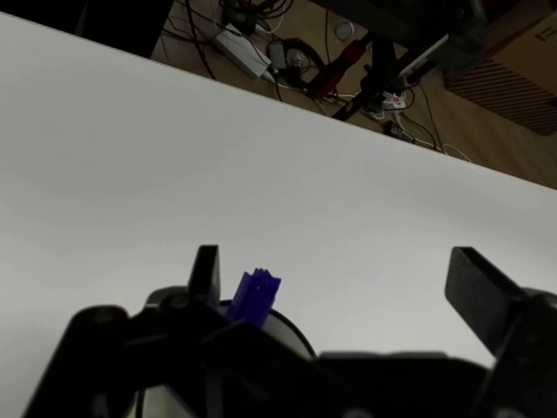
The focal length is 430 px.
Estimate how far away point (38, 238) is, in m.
0.26
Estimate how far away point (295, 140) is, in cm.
38.3
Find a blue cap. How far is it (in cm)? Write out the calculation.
Position in the image: (254, 296)
Endpoints: (237, 290), (271, 306)
Size in pixels = sqrt((271 - 237)^2 + (306 - 290)^2) = 38 px
Actual size: about 1.7 cm
Distance from the camera = focal length * actual size / size in pixels = 430 * 1.7 / 38 = 19.2 cm
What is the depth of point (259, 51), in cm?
143.4
